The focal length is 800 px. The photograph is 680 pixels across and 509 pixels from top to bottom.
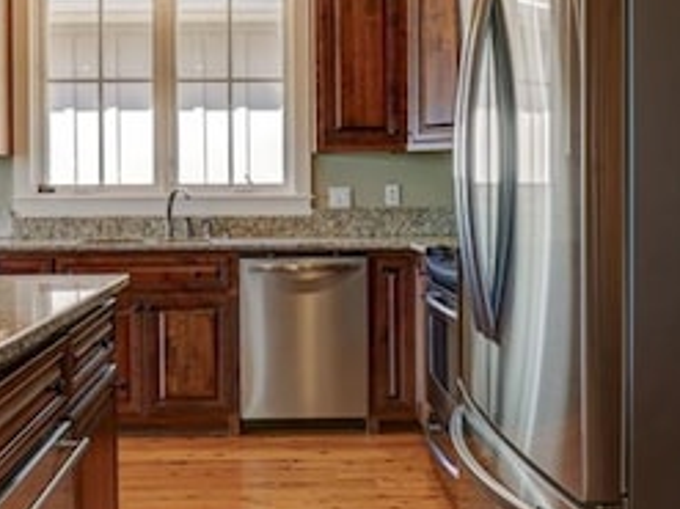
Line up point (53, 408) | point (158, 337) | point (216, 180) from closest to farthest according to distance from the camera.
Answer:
point (53, 408)
point (158, 337)
point (216, 180)

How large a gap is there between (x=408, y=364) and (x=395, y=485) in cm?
70

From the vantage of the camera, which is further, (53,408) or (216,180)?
(216,180)

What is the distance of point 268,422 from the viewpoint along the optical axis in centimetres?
383

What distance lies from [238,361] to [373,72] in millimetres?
1567

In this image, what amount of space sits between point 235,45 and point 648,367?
345 cm

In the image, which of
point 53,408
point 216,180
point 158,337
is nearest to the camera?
point 53,408

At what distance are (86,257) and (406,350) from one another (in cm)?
154

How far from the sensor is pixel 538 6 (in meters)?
1.34

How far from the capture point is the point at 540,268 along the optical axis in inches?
53.6

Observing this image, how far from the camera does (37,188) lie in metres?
4.22

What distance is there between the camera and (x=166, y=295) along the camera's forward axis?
12.0ft

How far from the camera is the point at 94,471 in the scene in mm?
1973

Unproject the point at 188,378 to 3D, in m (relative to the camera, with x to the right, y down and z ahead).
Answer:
(-0.71, 0.56, 3.68)

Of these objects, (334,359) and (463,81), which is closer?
(463,81)

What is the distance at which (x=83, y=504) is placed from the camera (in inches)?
73.1

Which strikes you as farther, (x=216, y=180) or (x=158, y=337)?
(x=216, y=180)

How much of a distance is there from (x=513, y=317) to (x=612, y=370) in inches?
9.5

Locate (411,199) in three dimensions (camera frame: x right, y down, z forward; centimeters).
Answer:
(37, -30, 434)

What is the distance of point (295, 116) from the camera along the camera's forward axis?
427 centimetres

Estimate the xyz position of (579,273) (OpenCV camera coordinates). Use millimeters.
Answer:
(359, 26, 1259)

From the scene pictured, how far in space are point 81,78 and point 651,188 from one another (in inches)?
143

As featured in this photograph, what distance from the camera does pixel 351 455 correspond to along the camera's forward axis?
11.6 ft
